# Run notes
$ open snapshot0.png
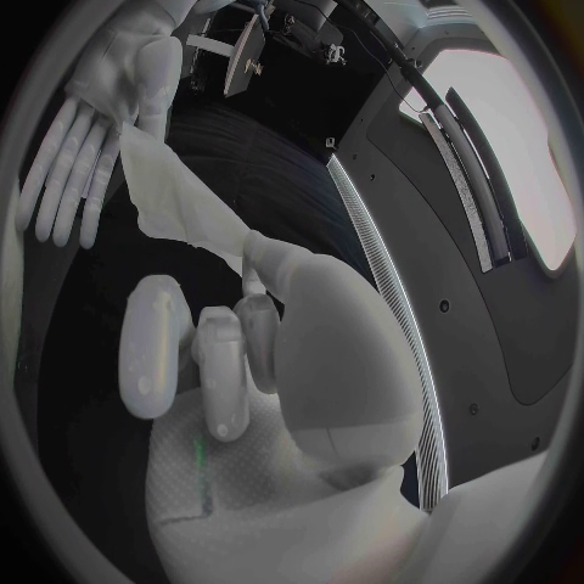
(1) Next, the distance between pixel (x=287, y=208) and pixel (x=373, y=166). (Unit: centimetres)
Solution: 125.7
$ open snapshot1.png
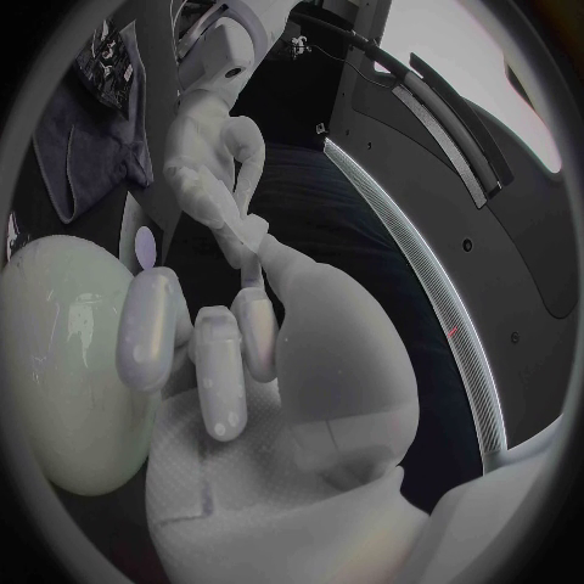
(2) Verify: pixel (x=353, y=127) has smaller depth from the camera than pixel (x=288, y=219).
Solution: no
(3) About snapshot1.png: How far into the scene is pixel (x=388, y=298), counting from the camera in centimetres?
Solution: 101.3
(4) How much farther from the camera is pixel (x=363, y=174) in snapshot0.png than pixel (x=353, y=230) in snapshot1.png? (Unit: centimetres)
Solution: 39.0
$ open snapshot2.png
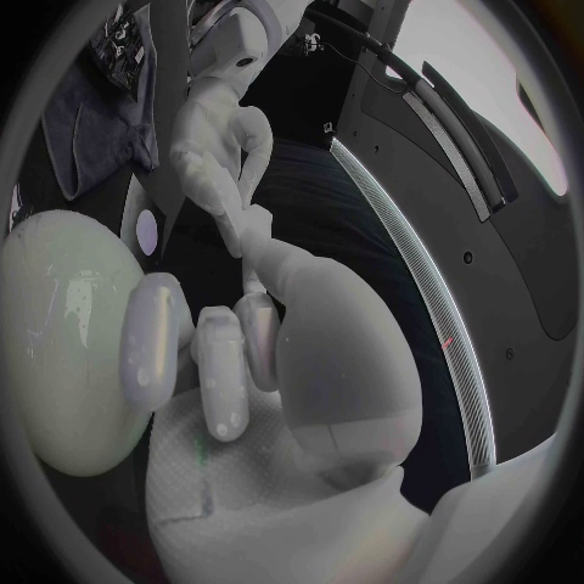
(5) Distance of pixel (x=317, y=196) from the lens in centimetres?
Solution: 136.5
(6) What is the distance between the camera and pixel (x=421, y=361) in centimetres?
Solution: 88.1
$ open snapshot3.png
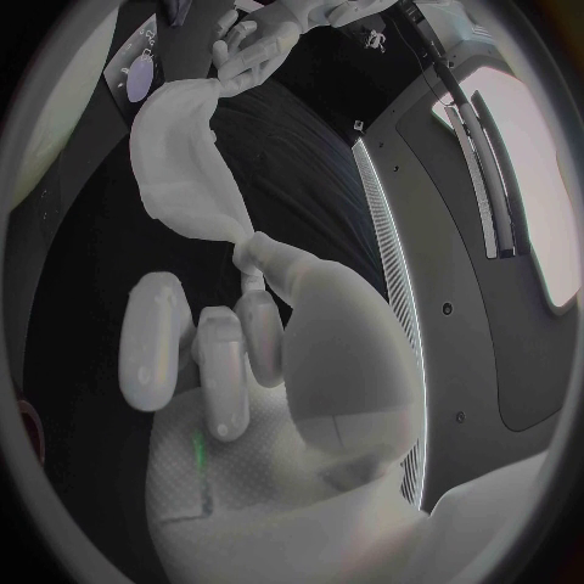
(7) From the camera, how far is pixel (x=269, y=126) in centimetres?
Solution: 102.3
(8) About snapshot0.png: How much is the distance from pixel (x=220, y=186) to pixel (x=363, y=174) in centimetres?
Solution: 166.2
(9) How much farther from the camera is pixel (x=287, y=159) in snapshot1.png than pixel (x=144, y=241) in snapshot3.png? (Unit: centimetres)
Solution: 126.3
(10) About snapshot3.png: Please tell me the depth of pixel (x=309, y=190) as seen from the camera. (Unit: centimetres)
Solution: 106.2
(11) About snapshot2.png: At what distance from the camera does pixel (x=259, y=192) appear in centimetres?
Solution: 116.2
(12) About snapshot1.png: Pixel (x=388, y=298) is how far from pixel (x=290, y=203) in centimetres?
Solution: 94.1
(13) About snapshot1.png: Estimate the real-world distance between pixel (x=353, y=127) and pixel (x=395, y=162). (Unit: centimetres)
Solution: 81.4
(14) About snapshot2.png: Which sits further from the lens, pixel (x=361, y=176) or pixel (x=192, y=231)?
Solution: pixel (x=361, y=176)
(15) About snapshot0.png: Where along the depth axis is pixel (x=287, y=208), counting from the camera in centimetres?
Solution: 115.8
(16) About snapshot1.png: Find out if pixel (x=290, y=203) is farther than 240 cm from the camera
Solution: no
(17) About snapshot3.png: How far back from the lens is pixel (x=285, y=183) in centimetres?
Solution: 93.3
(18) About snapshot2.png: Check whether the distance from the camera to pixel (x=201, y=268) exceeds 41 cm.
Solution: yes
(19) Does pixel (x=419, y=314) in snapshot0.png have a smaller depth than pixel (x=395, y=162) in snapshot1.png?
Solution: yes
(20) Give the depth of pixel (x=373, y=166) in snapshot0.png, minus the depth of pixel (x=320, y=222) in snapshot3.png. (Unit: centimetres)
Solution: 51.9
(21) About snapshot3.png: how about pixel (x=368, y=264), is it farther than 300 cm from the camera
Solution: no
